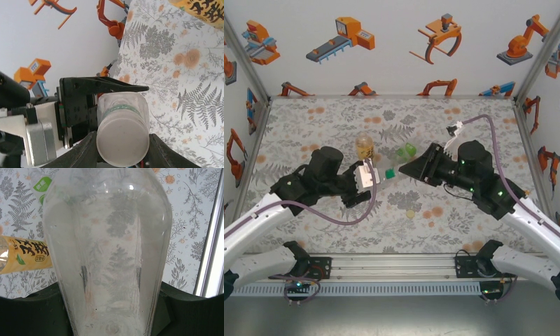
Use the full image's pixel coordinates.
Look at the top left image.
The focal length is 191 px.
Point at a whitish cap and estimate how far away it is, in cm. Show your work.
Pixel: (121, 141)
Edges: (122, 110), (122, 167)
Size in the image = 167 - 110 = 57 px
Real size: about 4.3 cm
Distance from the camera = focal length * real size / size in the image = 191 * 4.3 / 57 = 14.4 cm
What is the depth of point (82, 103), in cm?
26.0
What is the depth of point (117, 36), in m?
0.803
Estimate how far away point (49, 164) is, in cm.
8.5
